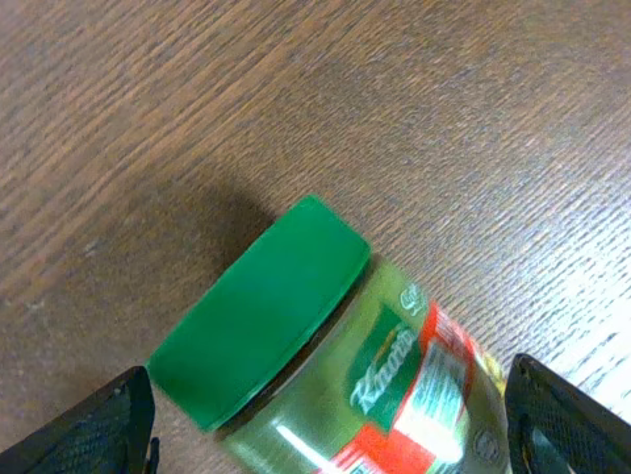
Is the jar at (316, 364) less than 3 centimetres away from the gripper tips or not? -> yes
